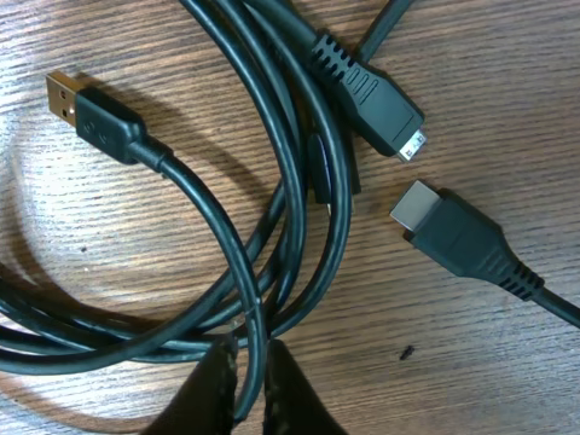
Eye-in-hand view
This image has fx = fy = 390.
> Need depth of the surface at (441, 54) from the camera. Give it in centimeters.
about 12.6cm
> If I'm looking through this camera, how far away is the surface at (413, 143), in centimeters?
about 12.4cm
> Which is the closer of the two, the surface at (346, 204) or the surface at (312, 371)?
the surface at (346, 204)
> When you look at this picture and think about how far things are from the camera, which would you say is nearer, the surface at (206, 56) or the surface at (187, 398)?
the surface at (187, 398)
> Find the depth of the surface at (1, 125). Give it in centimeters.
about 11.2cm
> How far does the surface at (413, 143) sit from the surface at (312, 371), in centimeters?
about 8.9cm
